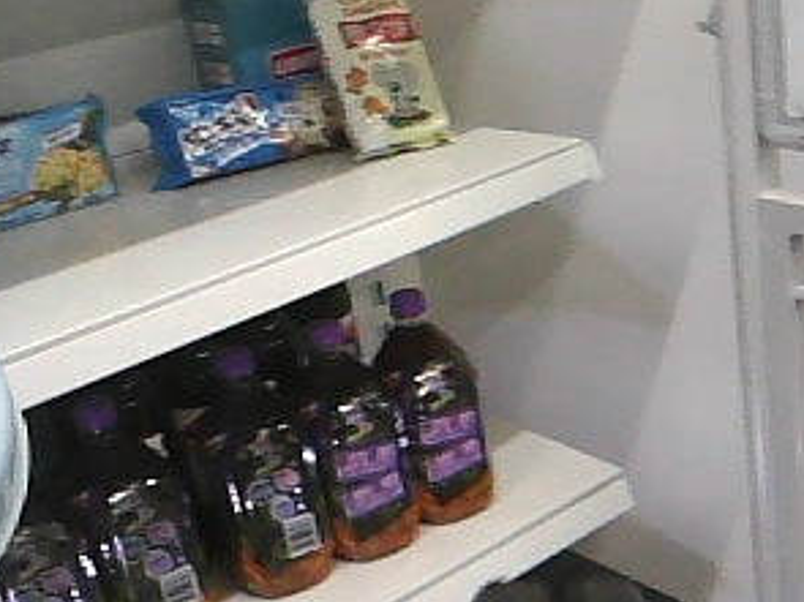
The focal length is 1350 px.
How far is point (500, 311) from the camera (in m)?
1.482
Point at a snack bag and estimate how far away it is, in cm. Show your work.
Pixel: (369, 34)
Edge pixels: (332, 78), (423, 49)
Size in pixels = √((423 − 332)² + (78 − 49)²) = 96 px
True size ≈ 8.5 cm
Depth = focal length × true size ÷ size in pixels = 1350 × 8.5 ÷ 96 = 119.5 cm
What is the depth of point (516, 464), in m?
1.256
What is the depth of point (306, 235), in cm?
99.2
